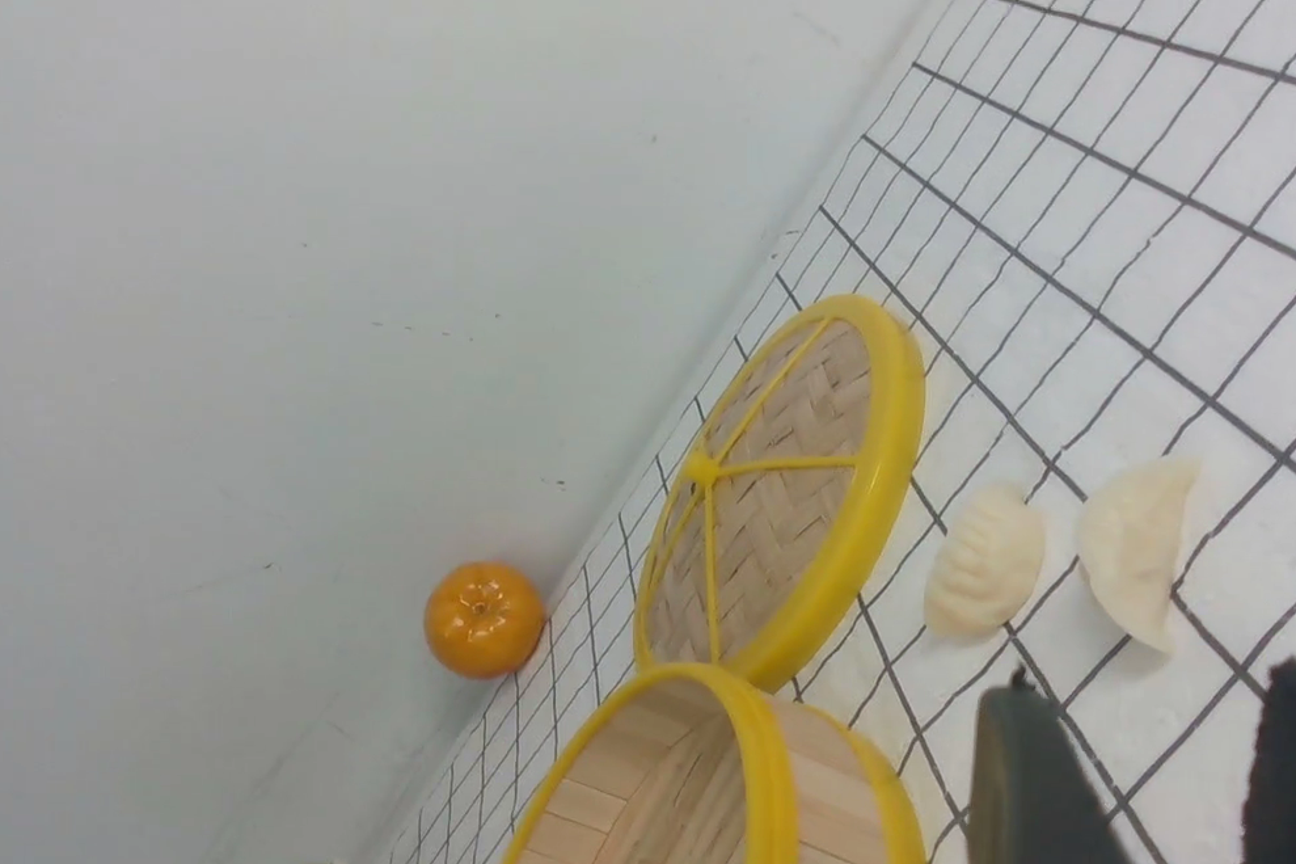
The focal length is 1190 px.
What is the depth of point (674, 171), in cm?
73.5
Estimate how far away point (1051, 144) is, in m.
0.506
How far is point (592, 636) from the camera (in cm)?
74.8
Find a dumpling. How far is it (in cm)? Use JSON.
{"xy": [986, 568], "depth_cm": 39.3}
